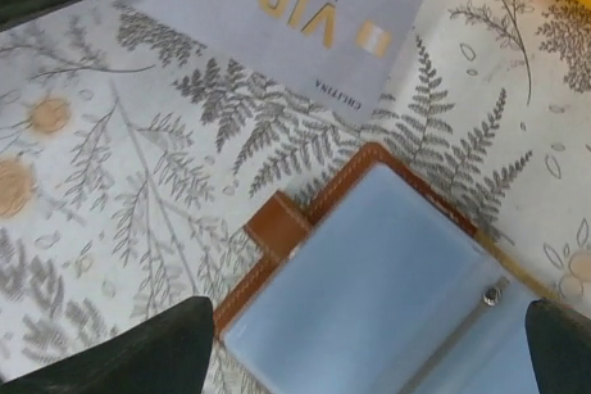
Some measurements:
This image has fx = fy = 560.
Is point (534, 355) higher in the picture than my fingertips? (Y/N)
N.
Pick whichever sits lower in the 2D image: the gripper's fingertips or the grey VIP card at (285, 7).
The gripper's fingertips are lower in the 2D image.
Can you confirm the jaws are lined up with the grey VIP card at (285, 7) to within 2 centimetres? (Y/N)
N.
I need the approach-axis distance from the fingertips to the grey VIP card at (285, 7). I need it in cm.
8.0 centimetres along the approach axis.
